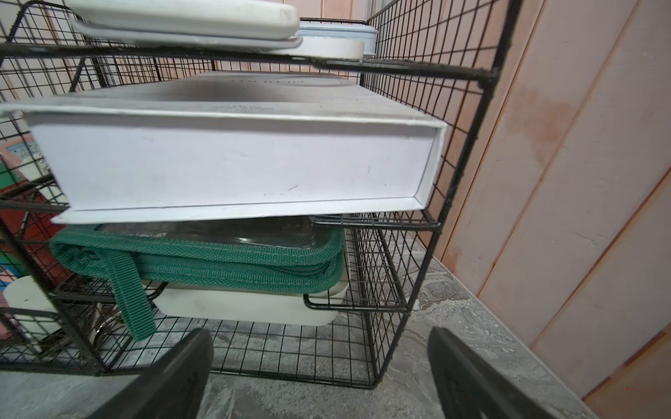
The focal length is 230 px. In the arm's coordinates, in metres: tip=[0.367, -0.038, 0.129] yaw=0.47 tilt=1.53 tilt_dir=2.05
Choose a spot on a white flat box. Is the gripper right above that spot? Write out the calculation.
White flat box: pixel (236, 163)
Going straight down, the gripper lands: below the image
Gap right in the image ≈ -0.040 m
Gap up in the image ≈ 0.041 m
Image right, in the arm's axes = (cos(yaw), sin(yaw)) = (cos(0.47), sin(0.47)) = (0.892, 0.453)
Image up, in the arm's axes = (-sin(yaw), cos(yaw)) = (-0.453, 0.892)
Move = gap right × image right + gap up × image up = -0.040 × (0.892, 0.453) + 0.041 × (-0.453, 0.892) = (-0.054, 0.018) m
Goal = tip + move = (0.367, -0.038) + (-0.054, 0.018) = (0.313, -0.020) m
Distance to move = √((-0.054)² + 0.018²) = 0.057 m
Lined up (within 0.02 m)? 0.057 ≥ 0.02, so no
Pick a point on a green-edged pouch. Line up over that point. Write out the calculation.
Green-edged pouch: pixel (217, 261)
Going straight down, the gripper lands: below the image
Gap right in the image ≈ -0.068 m
Gap up in the image ≈ 0.055 m
Image right, in the arm's axes = (cos(yaw), sin(yaw)) = (cos(0.47), sin(0.47)) = (0.892, 0.453)
Image up, in the arm's axes = (-sin(yaw), cos(yaw)) = (-0.453, 0.892)
Move = gap right × image right + gap up × image up = -0.068 × (0.892, 0.453) + 0.055 × (-0.453, 0.892) = (-0.086, 0.018) m
Goal = tip + move = (0.367, -0.038) + (-0.086, 0.018) = (0.281, -0.020) m
Distance to move = √((-0.086)² + 0.018²) = 0.088 m
Lined up already (within 0.02 m)? 0.088 ≥ 0.02, so no
